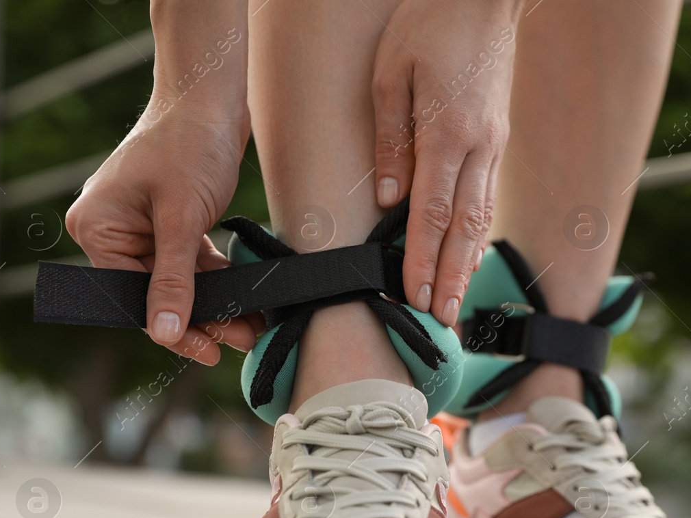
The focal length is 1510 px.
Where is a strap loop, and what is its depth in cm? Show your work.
Pixel: (222, 286)
Endpoints: (35, 303), (399, 273)
Apparent span = sqrt((399 - 35)^2 + (303 - 273)^2) = 365 px
Physical span: about 17.2 cm
Distance = focal length * physical span / apparent span = 1510 * 17.2 / 365 = 71.2 cm
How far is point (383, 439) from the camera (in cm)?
69.1
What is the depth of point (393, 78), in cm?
72.0
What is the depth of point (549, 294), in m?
0.89
